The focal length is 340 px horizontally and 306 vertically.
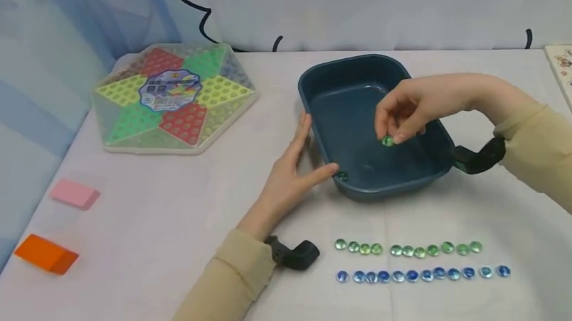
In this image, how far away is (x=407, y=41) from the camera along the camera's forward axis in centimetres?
58.9

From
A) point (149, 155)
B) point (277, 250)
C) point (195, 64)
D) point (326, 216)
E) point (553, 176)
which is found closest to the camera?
point (553, 176)

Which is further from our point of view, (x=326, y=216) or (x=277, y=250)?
(x=326, y=216)

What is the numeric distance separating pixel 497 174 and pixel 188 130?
1.491 feet

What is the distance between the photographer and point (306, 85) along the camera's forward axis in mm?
506

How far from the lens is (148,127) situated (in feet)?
1.81

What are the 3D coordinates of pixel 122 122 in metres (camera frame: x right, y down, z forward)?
(-0.262, -0.068, 0.563)

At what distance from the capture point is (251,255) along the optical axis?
1.262 ft

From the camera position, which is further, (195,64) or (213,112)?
(195,64)

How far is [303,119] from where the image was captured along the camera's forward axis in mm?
468

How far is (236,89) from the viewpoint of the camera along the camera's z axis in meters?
0.58

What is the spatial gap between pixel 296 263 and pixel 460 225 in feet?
0.71

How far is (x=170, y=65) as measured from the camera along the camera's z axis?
62.2 cm

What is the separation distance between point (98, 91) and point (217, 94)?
0.692ft

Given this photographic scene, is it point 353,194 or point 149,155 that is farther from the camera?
point 149,155

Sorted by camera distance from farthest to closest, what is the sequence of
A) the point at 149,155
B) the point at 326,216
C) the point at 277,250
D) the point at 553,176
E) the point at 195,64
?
the point at 195,64 → the point at 149,155 → the point at 326,216 → the point at 277,250 → the point at 553,176

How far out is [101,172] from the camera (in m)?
0.53

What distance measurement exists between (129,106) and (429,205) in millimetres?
495

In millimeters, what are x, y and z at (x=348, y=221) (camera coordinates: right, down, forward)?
(81, 88, 453)

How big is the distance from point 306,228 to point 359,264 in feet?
0.26

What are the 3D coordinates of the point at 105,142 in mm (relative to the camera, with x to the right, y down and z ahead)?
(-278, -32, 548)

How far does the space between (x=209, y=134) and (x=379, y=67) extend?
0.934 feet

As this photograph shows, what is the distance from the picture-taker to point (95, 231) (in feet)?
1.57
